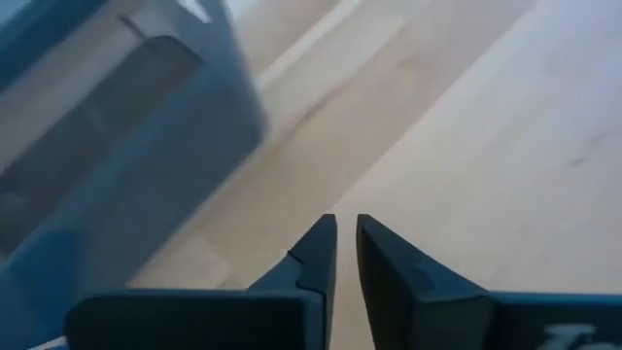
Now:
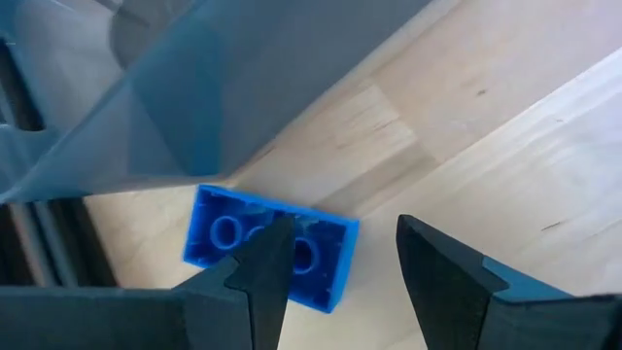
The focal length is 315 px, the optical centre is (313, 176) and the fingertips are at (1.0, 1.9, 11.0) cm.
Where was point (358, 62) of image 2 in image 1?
[181, 222]
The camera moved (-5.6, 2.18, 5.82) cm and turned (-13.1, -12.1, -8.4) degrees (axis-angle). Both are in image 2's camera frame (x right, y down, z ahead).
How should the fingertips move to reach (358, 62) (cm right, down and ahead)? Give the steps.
Same point in image 1: (181, 222)
Lens distortion: small
Without the rotation = (181, 222) rotated by (13.1, 12.1, 8.4) degrees = (254, 135)
Parallax in x = 254 − 358 = -104 px
Pixels from centre = 254 − 313 = -59 px
Depth = (focal length × move right − pixels from centre × move ahead) ÷ parallax = (315 × (-5.6) − (-59) × 5.82) ÷ (-104) = (-1764 − (-343.38)) ÷ (-104) = -1420.62 ÷ (-104) = 13.7 cm
Right of the camera = (x − centre x) × depth ÷ focal length = (358 − 313) × 13.7 ÷ 315 = 2.0 cm
Down from the camera = (y − centre y) × depth ÷ focal length = (62 − 176) × 13.7 ÷ 315 = -5.0 cm
From the fingertips = (right, down, depth) − fingertips = (2.0, -5.0, 13.7) − (1.0, 1.9, 11.0) = (1.0, -6.9, 2.7) cm
Between the fingers? no
